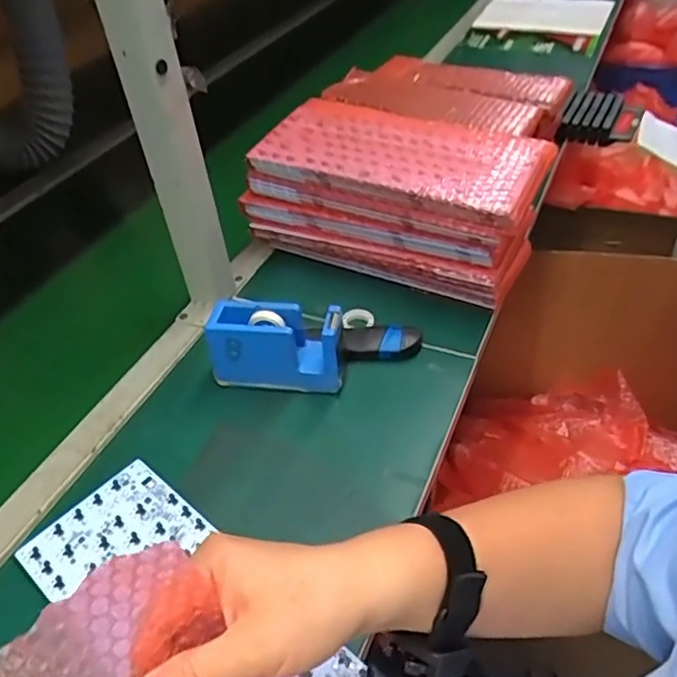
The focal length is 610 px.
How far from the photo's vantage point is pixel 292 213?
28.86 inches

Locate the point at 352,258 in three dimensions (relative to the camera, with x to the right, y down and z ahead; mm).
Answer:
(16, -95, 726)

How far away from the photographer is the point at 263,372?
606mm

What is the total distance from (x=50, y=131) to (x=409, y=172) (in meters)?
0.662

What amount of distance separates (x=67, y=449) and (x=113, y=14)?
393 mm

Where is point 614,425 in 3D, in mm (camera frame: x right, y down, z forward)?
(532, 167, 1171)

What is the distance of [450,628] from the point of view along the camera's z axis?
327 millimetres

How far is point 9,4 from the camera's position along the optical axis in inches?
36.29

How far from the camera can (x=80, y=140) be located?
103.5cm

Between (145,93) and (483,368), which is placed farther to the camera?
(483,368)

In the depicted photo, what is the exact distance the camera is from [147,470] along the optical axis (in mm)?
554

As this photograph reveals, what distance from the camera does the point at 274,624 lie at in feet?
0.917

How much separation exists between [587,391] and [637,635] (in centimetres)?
90.5

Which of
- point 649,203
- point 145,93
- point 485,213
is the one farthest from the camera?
point 649,203

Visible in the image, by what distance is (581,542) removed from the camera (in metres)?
0.380

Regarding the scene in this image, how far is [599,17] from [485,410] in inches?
45.00

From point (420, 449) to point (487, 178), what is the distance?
291mm

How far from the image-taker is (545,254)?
39.92 inches

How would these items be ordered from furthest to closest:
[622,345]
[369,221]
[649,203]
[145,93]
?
1. [649,203]
2. [622,345]
3. [369,221]
4. [145,93]

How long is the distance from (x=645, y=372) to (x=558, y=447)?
21.4 centimetres

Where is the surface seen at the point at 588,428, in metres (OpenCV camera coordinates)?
(0.483, 0.174, 1.174)

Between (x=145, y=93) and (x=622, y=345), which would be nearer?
(x=145, y=93)

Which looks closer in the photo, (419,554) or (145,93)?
(419,554)
